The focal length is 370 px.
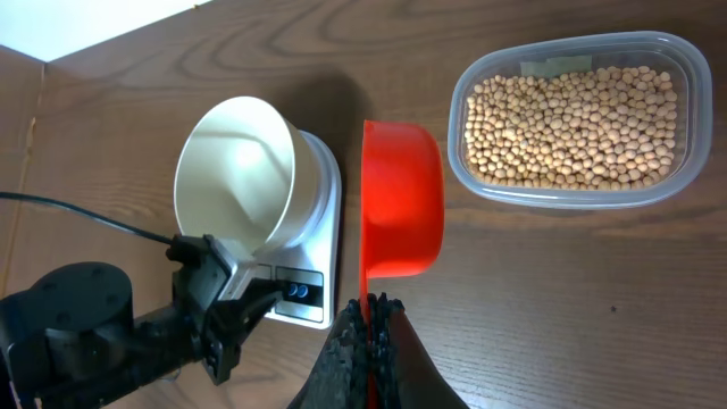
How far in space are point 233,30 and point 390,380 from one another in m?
0.601

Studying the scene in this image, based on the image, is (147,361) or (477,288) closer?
(147,361)

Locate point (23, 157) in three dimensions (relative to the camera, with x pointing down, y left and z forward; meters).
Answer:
(-0.103, 0.770, 0.835)

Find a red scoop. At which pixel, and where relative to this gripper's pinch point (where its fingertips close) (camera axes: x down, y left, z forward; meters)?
(400, 198), offset (-0.036, -0.011, 0.003)

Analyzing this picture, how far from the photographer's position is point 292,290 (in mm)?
413

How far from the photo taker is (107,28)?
69.9 centimetres

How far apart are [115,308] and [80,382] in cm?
6.6

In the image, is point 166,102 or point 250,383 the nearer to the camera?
point 250,383

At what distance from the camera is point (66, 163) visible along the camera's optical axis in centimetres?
74.6

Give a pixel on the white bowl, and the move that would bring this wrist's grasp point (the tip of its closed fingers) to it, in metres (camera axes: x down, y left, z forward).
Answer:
[244,170], offset (-0.073, 0.138, 0.346)

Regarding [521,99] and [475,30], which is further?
[475,30]

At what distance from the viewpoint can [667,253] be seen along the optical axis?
0.277 meters

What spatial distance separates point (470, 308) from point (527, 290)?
0.052m

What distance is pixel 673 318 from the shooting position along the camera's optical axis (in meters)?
0.270

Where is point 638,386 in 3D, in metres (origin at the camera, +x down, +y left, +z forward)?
(0.138, -0.209, 0.274)

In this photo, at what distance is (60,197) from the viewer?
2.428ft

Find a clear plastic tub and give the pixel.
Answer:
(568, 195)

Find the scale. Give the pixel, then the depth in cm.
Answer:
(326, 222), 39.9 cm

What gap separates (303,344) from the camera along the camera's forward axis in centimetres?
41.8

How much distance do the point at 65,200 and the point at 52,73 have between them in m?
0.333

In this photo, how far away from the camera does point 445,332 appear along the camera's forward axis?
0.346 meters
